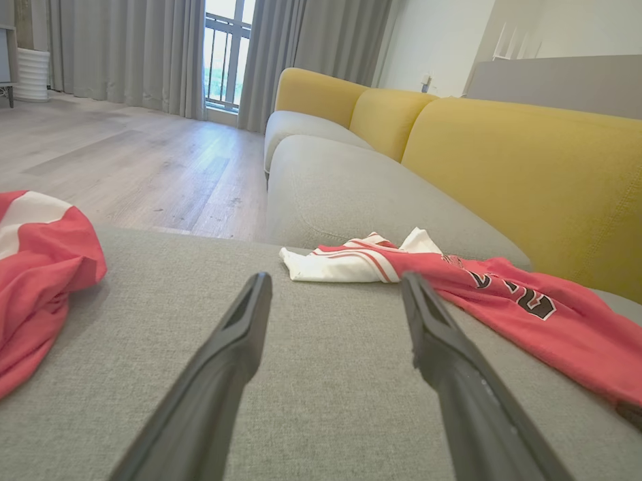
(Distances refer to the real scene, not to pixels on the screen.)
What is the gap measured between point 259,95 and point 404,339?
139.35 inches

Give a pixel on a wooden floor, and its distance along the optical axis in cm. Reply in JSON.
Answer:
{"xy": [69, 152], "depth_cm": 167.8}

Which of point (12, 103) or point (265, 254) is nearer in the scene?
point (265, 254)

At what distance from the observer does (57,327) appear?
0.207 meters

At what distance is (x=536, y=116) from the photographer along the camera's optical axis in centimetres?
90.1

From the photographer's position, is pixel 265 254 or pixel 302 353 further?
pixel 265 254

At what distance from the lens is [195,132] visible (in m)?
2.800

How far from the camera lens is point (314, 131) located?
1754mm

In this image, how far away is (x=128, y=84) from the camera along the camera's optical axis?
319.8cm

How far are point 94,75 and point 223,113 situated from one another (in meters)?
1.160

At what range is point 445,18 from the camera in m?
2.107

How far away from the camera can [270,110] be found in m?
3.457

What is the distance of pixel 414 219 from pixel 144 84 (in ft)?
11.367

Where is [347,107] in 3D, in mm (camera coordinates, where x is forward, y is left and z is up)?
(2659, -212, 1045)

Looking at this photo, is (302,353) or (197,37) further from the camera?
(197,37)

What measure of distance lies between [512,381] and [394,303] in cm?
12.2

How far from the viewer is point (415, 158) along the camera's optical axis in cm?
151.5

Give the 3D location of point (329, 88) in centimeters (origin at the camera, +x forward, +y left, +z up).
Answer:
(261.6, -7.2, 117.3)
